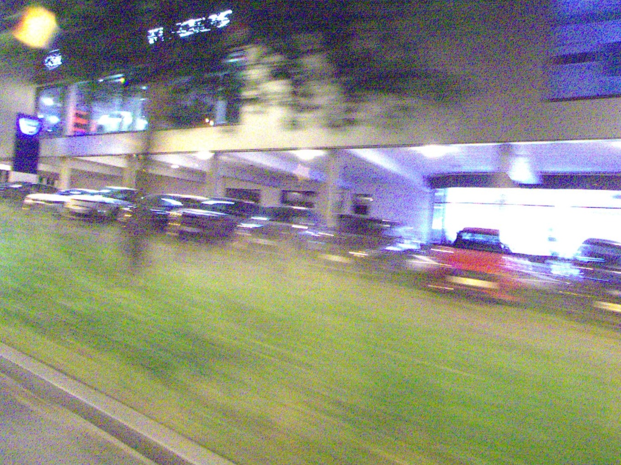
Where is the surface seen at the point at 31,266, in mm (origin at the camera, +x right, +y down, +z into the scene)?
(-3454, 408, 6076)

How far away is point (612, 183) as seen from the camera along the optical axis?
18.0 meters

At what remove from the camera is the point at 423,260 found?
16.6 m

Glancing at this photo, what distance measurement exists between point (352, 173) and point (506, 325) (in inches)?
745

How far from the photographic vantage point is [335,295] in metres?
4.51

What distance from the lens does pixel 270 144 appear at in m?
17.2

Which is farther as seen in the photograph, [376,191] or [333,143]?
[376,191]

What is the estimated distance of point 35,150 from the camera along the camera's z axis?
2565 centimetres

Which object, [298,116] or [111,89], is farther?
[111,89]

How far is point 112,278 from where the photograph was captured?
20.5 feet

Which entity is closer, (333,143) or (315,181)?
(333,143)

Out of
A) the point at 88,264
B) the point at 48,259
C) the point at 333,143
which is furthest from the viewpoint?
the point at 333,143

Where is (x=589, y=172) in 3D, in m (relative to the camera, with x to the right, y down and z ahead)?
(11.81, -2.46, 17.98)

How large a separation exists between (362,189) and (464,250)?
21334 mm

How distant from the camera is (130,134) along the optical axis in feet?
73.5

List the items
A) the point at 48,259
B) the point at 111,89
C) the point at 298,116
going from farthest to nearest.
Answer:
the point at 111,89
the point at 298,116
the point at 48,259

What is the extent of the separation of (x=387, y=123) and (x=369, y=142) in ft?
25.6

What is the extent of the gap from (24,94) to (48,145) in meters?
4.50

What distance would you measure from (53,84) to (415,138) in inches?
381

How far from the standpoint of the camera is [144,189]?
5531 millimetres

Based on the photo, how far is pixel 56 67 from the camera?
685 centimetres

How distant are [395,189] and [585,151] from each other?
1492cm

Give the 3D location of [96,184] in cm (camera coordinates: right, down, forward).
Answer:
(-1956, -424, 4411)
